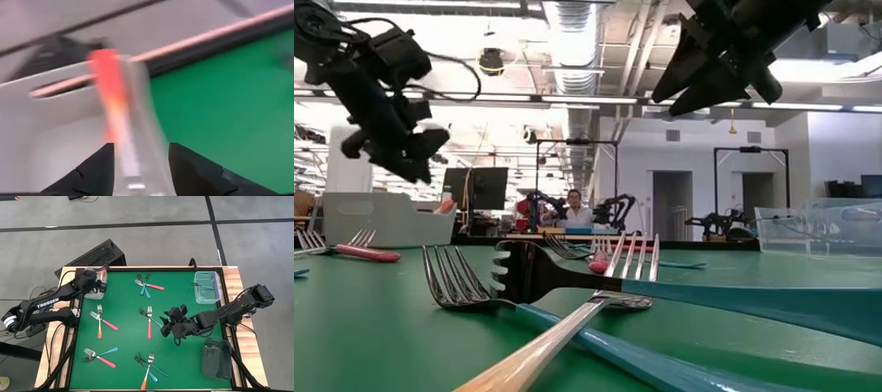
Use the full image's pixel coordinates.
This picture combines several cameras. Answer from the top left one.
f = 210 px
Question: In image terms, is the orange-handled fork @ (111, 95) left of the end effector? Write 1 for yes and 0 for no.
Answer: 1

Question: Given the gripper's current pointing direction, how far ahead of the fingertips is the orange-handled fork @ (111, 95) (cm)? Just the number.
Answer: 8

